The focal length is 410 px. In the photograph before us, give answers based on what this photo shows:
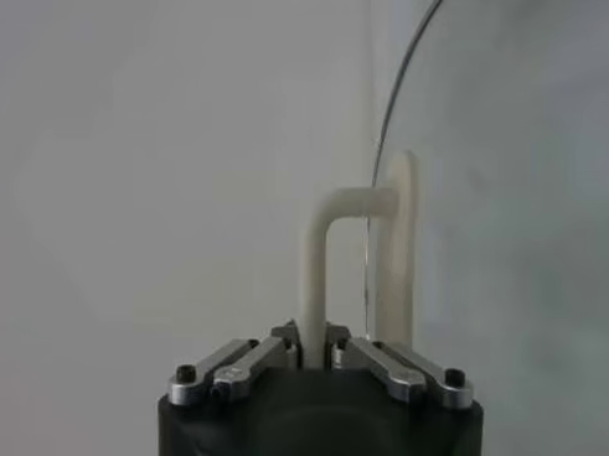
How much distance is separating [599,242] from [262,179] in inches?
16.46

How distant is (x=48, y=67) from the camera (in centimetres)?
52.4

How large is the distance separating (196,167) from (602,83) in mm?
457

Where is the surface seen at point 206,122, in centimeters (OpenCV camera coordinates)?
(-13.4, -14.4, 55.3)

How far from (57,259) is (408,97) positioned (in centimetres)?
49.5

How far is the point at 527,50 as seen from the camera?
0.26m

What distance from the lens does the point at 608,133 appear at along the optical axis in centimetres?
20.6

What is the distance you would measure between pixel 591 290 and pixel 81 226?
1.829 feet

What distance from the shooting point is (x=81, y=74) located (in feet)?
1.74

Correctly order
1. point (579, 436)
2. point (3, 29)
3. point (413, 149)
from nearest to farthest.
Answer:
1. point (579, 436)
2. point (413, 149)
3. point (3, 29)

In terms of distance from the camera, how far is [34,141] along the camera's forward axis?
527 millimetres

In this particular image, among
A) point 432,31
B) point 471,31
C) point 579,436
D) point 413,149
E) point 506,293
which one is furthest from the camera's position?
point 413,149

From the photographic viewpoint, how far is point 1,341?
53.6cm

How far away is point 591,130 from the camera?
0.710 feet

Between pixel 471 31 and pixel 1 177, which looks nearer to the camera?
pixel 471 31

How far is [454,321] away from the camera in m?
0.37

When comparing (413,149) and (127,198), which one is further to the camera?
(127,198)

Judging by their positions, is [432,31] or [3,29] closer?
[432,31]

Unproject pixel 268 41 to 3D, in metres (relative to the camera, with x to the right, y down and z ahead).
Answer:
(-0.050, -0.255, 0.556)

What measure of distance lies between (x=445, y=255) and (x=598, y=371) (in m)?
0.18

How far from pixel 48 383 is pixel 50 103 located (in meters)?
0.38

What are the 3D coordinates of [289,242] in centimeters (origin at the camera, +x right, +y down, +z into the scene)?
(-2.2, 2.0, 57.6)

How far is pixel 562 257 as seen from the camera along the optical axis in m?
0.24
